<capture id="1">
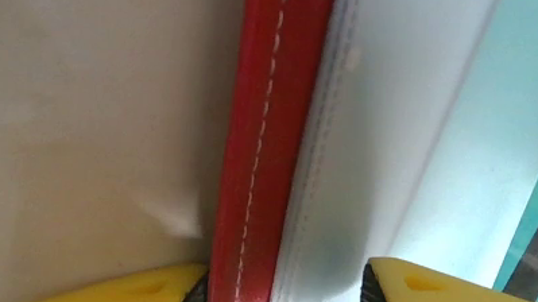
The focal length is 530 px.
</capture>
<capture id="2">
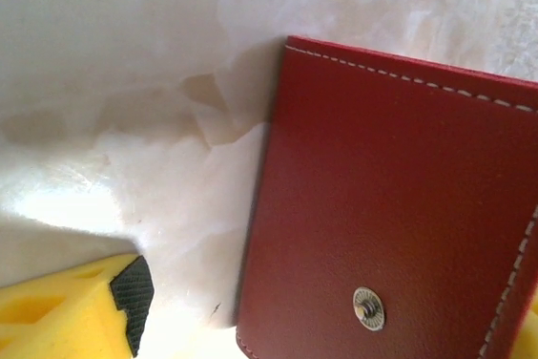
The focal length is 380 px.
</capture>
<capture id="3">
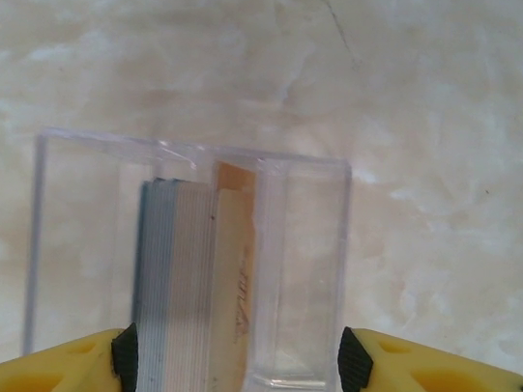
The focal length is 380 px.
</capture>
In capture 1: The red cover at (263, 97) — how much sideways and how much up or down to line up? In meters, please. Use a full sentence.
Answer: Depth aside, aligning with the red cover at (263, 97) needs a move of 0.003 meters left and 0.040 meters up.
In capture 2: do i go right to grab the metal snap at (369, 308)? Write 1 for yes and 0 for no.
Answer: 1
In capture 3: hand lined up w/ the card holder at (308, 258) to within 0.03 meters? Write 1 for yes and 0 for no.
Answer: 0
